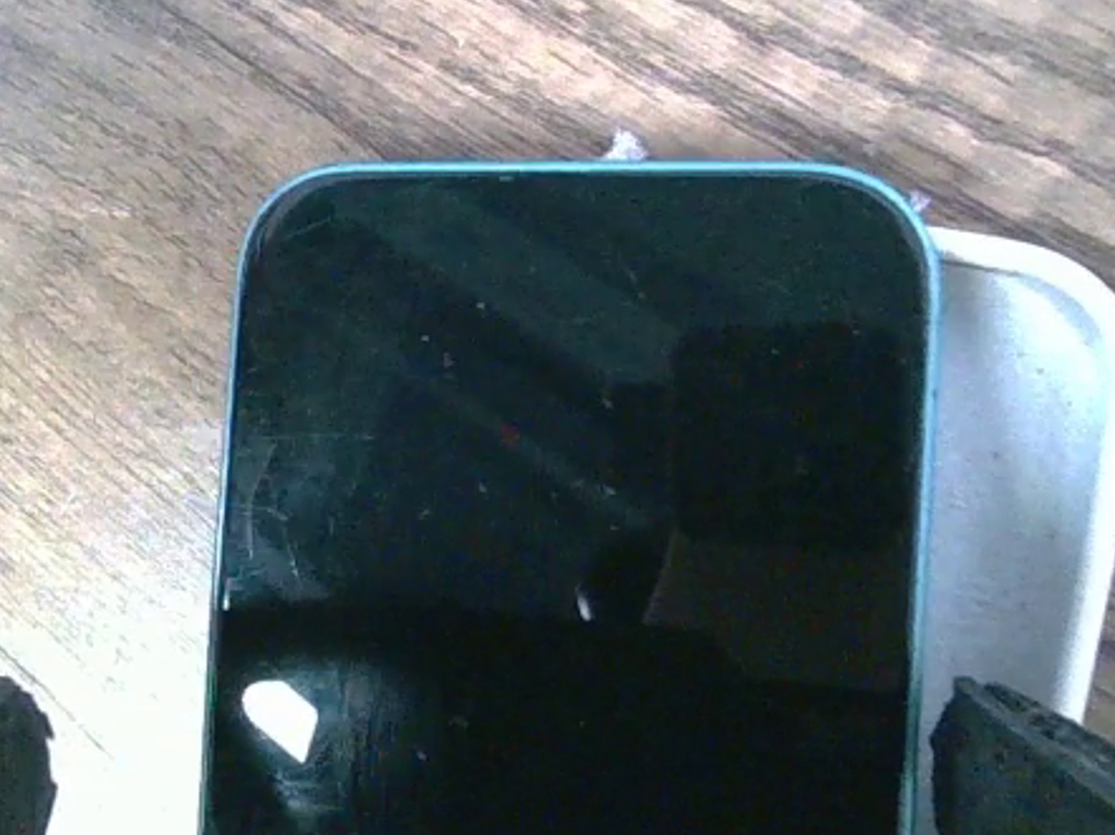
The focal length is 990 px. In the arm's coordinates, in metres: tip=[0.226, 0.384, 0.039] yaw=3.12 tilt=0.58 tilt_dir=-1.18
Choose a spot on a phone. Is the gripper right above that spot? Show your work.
Phone: pixel (561, 702)
Where the gripper would land: (495, 739)
Error right in the image ≈ 0.007 m
Error up in the image ≈ 0.003 m
Image right, in the arm's axes = (cos(yaw), sin(yaw)) = (cos(3.12), sin(3.12)) = (-1.000, 0.022)
Image up, in the arm's axes = (-sin(yaw), cos(yaw)) = (-0.022, -1.000)
Move = error right * image right + error up * image up = 0.007 * (-1.000, 0.022) + 0.003 * (-0.022, -1.000) = (-0.007, -0.003) m
Goal = tip + move = (0.226, 0.384) + (-0.007, -0.003) = (0.219, 0.381) m
Length of the move = sqrt((-0.007)^2 + (-0.003)^2) = 0.008 m
Lined up (within 0.02 m)? 0.008 < 0.02, so yes
